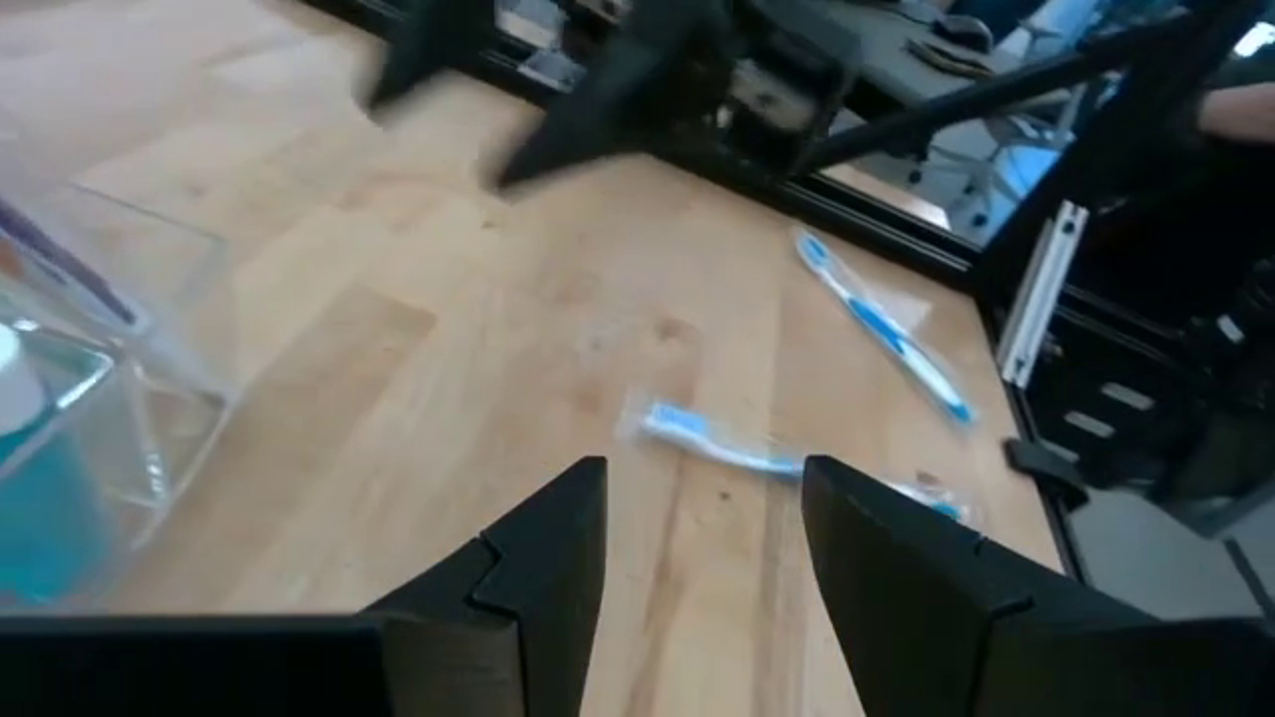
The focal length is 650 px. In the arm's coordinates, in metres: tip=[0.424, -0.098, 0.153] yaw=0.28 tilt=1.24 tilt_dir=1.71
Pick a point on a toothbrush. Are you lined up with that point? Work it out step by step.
Toothbrush: at (821, 259)
Where the gripper would land if lowered vertically: below the image
Gap right in the image: about 0.187 m
Gap up in the image: about 0.369 m
Image right, in the arm's axes = (cos(yaw), sin(yaw)) = (cos(0.28), sin(0.28)) = (0.961, 0.276)
Image up, in the arm's axes = (-sin(yaw), cos(yaw)) = (-0.276, 0.961)
Move = gap right * image right + gap up * image up = 0.187 * (0.961, 0.276) + 0.369 * (-0.276, 0.961) = (0.078, 0.406) m
New position = tip + move = (0.424, -0.098) + (0.078, 0.406) = (0.502, 0.308) m
Length of the move = sqrt(0.078^2 + 0.406^2) = 0.413 m
Lined up (within 0.02 m)? 0.413 >= 0.02, so no
